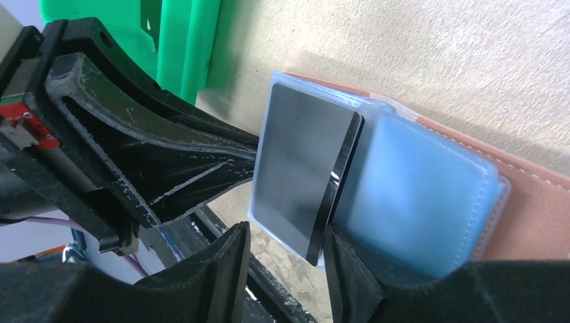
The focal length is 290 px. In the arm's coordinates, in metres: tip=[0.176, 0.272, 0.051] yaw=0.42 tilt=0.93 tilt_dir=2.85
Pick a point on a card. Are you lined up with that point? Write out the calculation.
Card: pixel (302, 155)
Spot straight below the gripper: (298, 212)
Gap right in the picture ~ 0.001 m
Gap up in the picture ~ 0.031 m
Picture right, in the arm's axes = (cos(yaw), sin(yaw)) = (cos(0.42), sin(0.42)) = (0.913, 0.408)
Picture up, in the arm's axes = (-sin(yaw), cos(yaw)) = (-0.408, 0.913)
Move = gap right * picture right + gap up * picture up = 0.001 * (0.913, 0.408) + 0.031 * (-0.408, 0.913) = (-0.012, 0.029) m
New position = tip + move = (0.176, 0.272) + (-0.012, 0.029) = (0.164, 0.301) m
Distance to move = sqrt((-0.012)**2 + 0.029**2) = 0.031 m
Lined up (within 0.02 m)? 0.031 >= 0.02, so no
